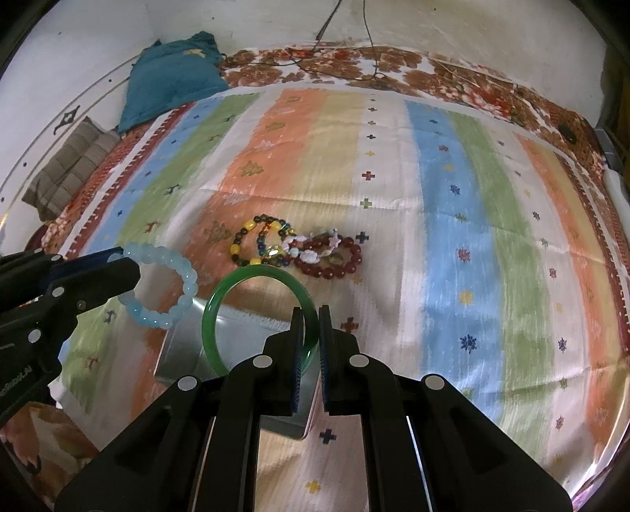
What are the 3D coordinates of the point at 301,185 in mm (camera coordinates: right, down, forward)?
(-19, -108, 352)

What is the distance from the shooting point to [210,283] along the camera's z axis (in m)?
0.276

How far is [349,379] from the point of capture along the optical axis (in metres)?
0.073

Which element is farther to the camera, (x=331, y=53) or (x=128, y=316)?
(x=331, y=53)

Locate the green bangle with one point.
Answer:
(258,311)

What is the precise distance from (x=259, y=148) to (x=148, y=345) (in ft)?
1.221

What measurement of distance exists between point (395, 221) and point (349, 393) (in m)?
0.271

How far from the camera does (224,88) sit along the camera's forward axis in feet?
1.921

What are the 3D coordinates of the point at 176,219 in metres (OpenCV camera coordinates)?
(-0.217, -0.060, 0.336)

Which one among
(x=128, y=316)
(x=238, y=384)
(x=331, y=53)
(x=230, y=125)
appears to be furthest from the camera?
(x=331, y=53)

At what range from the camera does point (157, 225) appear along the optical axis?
0.335 meters

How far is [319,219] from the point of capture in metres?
0.319

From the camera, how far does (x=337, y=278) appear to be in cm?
27.3

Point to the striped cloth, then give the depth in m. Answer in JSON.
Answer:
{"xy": [453, 236], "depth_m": 0.287}

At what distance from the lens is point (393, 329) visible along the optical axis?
236mm

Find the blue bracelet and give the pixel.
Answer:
[160, 284]

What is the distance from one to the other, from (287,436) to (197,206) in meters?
0.335

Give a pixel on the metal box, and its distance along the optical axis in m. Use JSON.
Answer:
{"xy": [185, 347], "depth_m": 0.206}

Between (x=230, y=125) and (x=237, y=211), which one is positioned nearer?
(x=237, y=211)

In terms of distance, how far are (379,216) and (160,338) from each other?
320mm

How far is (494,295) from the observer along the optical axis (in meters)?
0.243
